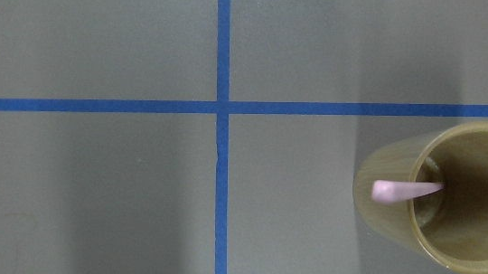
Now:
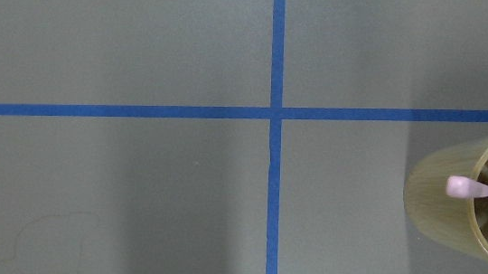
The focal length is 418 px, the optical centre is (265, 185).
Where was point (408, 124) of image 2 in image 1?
[358, 118]
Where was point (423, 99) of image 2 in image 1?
[372, 93]
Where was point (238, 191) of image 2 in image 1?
[184, 188]
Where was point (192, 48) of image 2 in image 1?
[132, 38]
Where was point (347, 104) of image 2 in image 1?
[296, 98]
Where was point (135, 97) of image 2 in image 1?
[72, 90]
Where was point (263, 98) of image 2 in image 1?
[209, 91]
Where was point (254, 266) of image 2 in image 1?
[203, 265]
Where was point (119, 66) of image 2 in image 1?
[54, 57]
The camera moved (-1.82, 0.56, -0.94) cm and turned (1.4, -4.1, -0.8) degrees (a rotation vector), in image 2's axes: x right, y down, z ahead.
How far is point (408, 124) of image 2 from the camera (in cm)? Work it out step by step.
In image 1: (358, 118)
Lens distortion: small
With the camera's turn undone = (358, 118) rotated by (-1.4, 4.1, 0.8) degrees = (390, 129)
Shift in x = 390 - 408 = -18 px
Pixels from centre = 390 - 265 = 125 px
Depth = (focal length * move right - pixels from centre * move ahead) / shift = (418 * (-1.82) - 125 * (-0.94)) / (-18) = (-760.76 - (-117.5)) / (-18) = -643.26 / (-18) = 35.7 cm
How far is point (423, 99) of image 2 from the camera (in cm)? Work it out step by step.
In image 1: (372, 93)
Lens distortion: small
With the camera's turn undone = (372, 93) rotated by (-1.4, 4.1, 0.8) degrees = (405, 104)
Shift in x = 405 - 423 = -18 px
Pixels from centre = 405 - 265 = 140 px
Depth = (focal length * move right - pixels from centre * move ahead) / shift = (418 * (-1.82) - 140 * (-0.94)) / (-18) = (-760.76 - (-131.6)) / (-18) = -629.16 / (-18) = 35.0 cm
